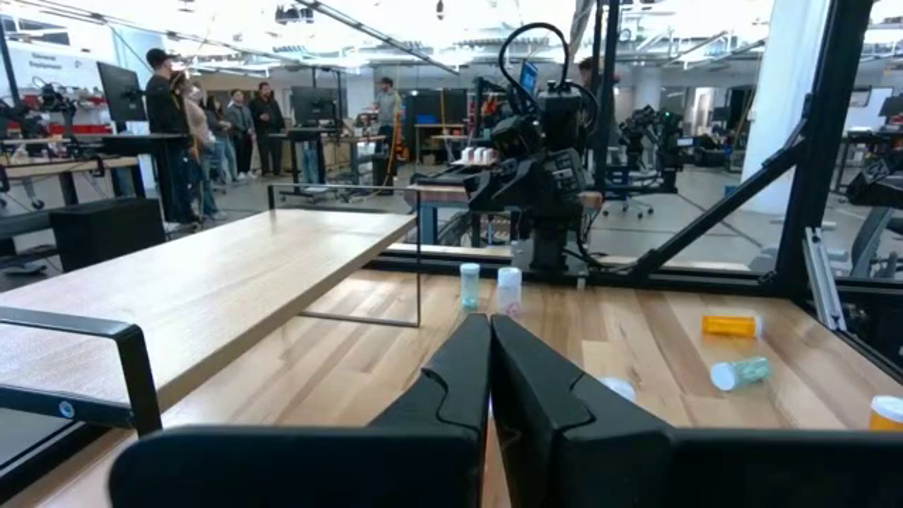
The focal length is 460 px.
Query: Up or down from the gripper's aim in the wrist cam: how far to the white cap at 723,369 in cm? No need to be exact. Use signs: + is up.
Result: -20
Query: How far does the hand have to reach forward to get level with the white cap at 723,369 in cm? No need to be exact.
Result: 29
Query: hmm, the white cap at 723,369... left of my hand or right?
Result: right
